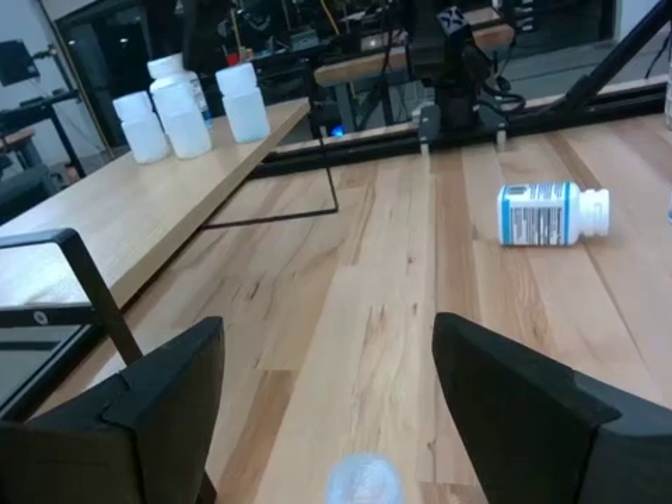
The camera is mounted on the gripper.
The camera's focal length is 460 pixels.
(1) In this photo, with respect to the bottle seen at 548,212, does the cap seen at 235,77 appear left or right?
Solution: Left
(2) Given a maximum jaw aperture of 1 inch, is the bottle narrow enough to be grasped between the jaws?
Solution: No
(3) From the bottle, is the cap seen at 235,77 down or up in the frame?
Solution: Up
